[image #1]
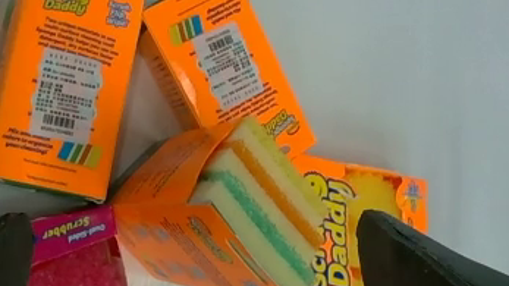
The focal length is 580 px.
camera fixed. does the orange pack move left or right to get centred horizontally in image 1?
right
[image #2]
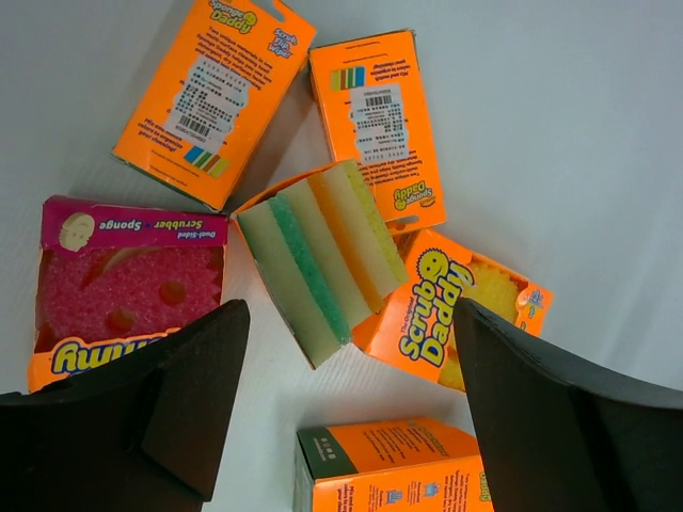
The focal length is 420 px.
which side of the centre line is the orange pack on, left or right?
left
